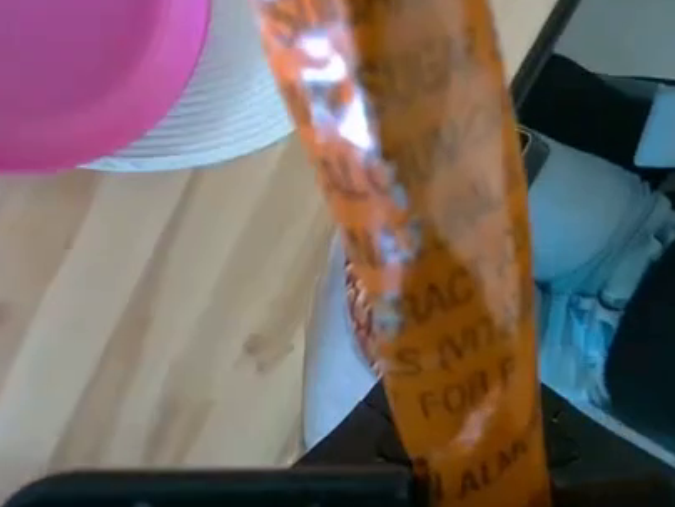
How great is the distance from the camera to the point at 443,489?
0.06 m

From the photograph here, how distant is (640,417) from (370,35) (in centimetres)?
82.5

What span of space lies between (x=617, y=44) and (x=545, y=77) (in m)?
0.97

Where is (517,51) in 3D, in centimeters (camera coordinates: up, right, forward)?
(15.8, 14.1, 41.1)

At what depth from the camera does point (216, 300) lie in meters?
0.40

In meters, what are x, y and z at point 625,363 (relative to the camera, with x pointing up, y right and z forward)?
(-0.160, 0.418, 0.740)

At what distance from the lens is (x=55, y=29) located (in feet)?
0.95

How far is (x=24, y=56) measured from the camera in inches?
11.29

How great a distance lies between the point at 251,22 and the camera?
1.088 feet

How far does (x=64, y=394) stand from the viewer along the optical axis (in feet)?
1.24

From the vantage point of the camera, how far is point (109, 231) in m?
0.35

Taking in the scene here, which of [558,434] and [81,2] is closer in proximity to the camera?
[558,434]

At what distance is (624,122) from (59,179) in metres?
0.75

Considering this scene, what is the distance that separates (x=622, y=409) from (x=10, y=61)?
79.7 cm

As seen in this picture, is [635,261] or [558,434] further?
[635,261]

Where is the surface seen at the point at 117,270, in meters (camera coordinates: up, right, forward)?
(-0.011, -0.138, 0.360)

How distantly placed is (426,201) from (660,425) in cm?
79.7

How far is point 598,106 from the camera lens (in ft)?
2.50

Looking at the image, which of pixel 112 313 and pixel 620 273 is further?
pixel 620 273

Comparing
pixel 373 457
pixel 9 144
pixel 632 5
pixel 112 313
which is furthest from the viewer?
pixel 632 5

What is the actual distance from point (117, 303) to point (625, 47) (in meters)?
1.67

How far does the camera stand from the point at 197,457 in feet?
1.45

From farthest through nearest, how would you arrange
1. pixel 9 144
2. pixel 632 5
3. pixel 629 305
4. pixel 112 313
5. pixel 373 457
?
pixel 632 5
pixel 629 305
pixel 112 313
pixel 9 144
pixel 373 457
